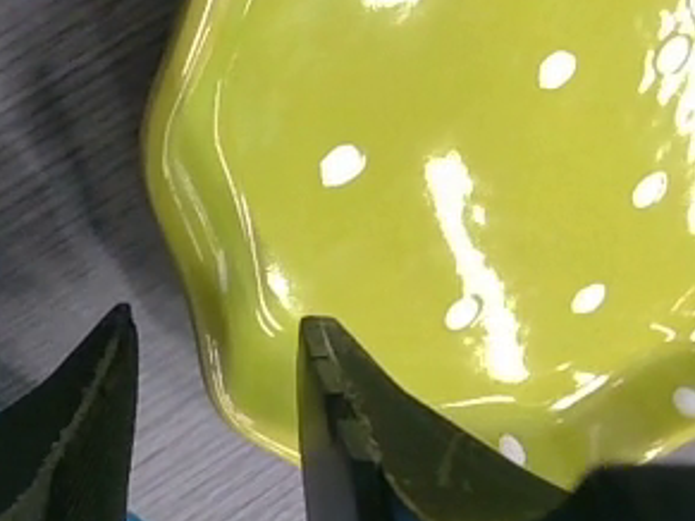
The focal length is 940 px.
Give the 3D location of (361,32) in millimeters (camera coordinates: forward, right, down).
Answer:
(148, 2, -36)

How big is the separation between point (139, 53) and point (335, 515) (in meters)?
0.080

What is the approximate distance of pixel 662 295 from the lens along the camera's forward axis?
222mm

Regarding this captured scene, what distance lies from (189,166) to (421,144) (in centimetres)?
4.6

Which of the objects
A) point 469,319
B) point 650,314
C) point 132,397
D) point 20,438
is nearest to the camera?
point 20,438

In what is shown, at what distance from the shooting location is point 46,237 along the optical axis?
0.148m

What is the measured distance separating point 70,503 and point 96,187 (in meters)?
0.082

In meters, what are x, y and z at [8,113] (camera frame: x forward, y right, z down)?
(0.134, -0.050, -0.022)

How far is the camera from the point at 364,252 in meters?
0.172

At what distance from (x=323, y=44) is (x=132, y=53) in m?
0.030

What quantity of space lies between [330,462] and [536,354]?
130 mm

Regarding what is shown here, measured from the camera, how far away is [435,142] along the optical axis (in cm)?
16.7

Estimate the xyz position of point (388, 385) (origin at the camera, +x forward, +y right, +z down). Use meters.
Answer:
(0.109, 0.004, 0.014)

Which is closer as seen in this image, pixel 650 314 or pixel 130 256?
pixel 130 256

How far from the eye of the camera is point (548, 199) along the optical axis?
18.8 centimetres

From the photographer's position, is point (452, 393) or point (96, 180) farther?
point (452, 393)

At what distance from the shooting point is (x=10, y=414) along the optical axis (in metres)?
0.095

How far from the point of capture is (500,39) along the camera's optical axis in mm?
163

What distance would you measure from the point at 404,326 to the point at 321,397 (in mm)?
83

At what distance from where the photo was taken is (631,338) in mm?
225

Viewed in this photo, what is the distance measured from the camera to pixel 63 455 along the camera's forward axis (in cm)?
8.5

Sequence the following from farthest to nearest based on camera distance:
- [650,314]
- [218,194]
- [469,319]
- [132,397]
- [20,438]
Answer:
[650,314] → [469,319] → [218,194] → [132,397] → [20,438]

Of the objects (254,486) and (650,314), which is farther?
(650,314)
